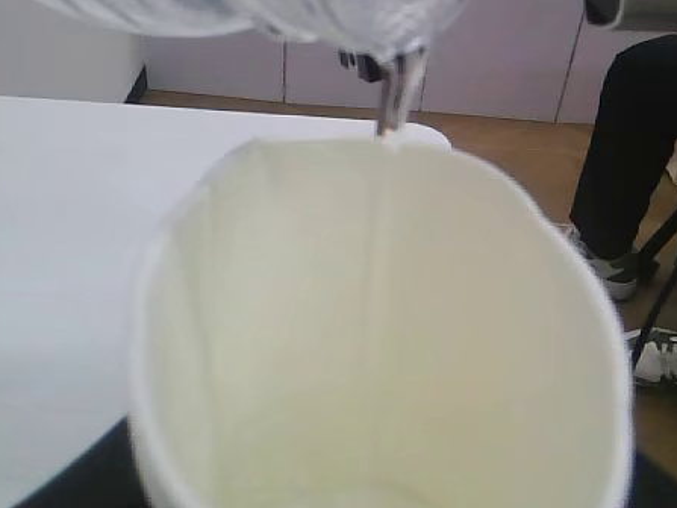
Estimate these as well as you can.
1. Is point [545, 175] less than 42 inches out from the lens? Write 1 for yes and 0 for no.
0
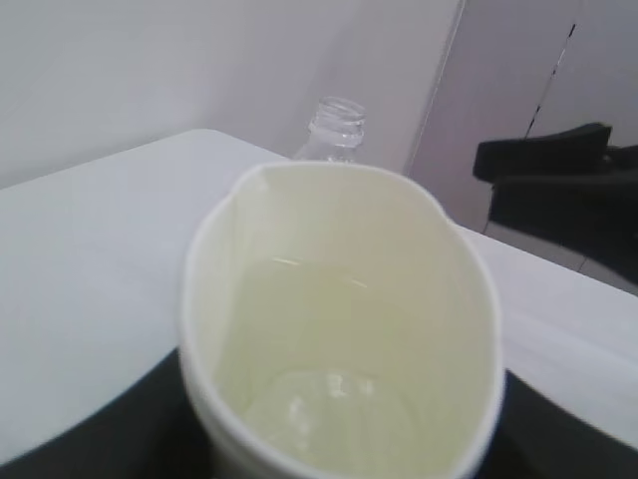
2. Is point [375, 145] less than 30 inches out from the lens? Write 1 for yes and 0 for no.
0
